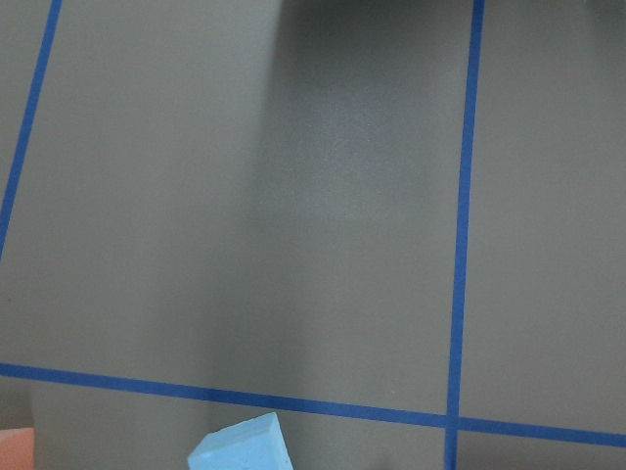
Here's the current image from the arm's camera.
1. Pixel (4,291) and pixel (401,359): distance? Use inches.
13.7 inches
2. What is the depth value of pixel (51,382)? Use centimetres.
37.7 centimetres
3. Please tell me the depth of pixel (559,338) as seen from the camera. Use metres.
0.380 metres
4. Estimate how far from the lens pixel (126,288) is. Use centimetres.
39.0 centimetres
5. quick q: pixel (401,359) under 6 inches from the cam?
no
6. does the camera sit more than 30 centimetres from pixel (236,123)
yes
